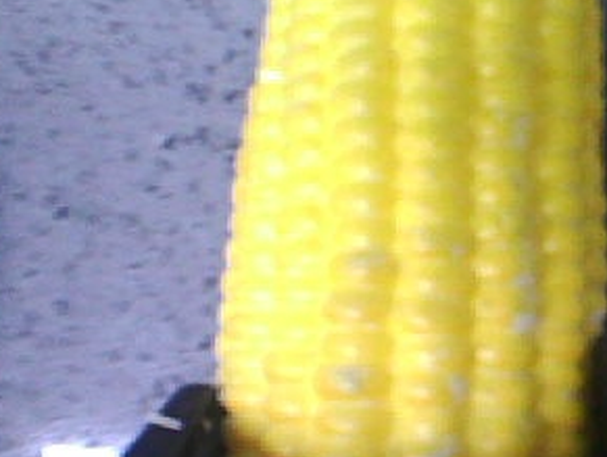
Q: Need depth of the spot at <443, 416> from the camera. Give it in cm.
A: 9.9 cm
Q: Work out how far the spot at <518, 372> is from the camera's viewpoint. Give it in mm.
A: 102 mm
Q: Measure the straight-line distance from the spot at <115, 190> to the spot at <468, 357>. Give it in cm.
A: 9.3 cm
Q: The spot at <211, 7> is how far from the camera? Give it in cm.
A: 17.7 cm
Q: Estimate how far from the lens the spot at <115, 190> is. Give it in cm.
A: 17.8 cm
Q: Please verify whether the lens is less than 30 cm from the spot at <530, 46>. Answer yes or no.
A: Yes
